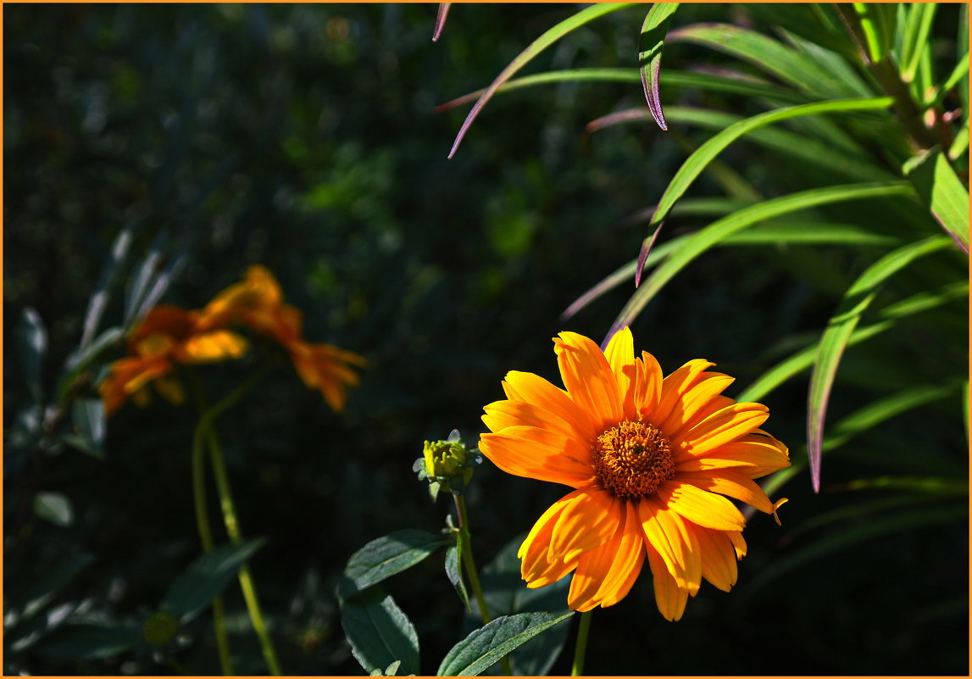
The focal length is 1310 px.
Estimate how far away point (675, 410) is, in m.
0.282
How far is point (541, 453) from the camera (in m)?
0.269
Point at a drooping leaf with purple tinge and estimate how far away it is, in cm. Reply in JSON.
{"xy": [844, 334], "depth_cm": 33.8}
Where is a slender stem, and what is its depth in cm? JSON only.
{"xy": [209, 542], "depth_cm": 35.3}
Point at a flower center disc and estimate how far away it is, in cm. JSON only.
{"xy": [633, 459], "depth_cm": 27.4}
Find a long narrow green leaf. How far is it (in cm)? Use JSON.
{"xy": [742, 223], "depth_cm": 35.1}
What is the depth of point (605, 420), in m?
0.279
